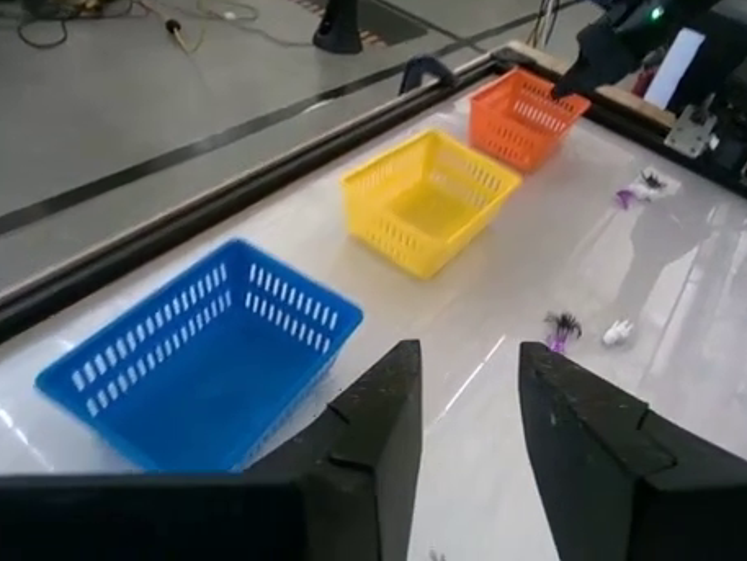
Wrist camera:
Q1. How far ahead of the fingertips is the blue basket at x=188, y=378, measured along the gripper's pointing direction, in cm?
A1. Estimated 20.9 cm.

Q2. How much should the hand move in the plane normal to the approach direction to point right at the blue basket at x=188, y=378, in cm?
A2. It's 16.8 cm left and 13.1 cm down.

